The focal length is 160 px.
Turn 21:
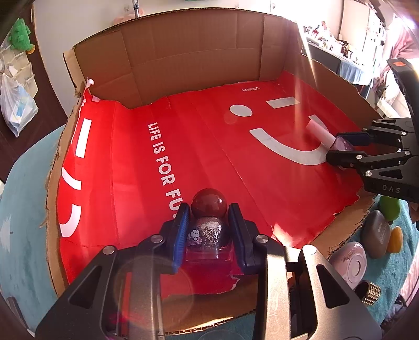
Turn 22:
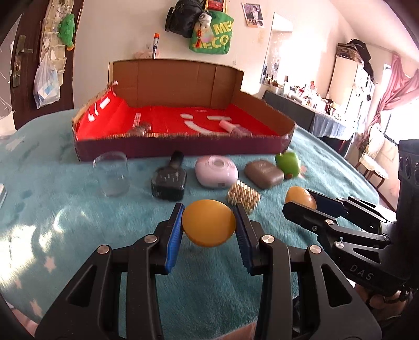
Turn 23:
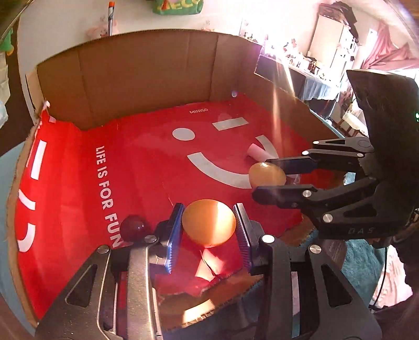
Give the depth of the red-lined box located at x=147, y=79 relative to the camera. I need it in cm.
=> 20.4
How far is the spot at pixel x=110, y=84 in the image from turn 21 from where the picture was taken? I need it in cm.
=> 17.4
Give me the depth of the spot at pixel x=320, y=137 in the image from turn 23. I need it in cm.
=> 19.0
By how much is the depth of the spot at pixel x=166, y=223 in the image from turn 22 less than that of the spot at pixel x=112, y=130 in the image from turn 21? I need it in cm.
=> 6.6
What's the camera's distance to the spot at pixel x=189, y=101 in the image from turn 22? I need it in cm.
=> 43.1
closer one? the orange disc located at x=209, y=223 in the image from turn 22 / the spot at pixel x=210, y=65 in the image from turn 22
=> orange disc located at x=209, y=223 in the image from turn 22
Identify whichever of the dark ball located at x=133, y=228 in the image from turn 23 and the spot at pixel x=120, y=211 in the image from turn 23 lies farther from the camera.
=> spot at pixel x=120, y=211 in the image from turn 23
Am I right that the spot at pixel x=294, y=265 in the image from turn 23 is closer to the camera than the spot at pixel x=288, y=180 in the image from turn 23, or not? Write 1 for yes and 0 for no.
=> 1
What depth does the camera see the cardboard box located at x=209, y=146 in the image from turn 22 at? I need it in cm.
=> 22.7
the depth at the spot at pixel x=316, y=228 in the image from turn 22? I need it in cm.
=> 10.3
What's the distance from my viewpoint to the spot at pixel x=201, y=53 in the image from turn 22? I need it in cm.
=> 110.2
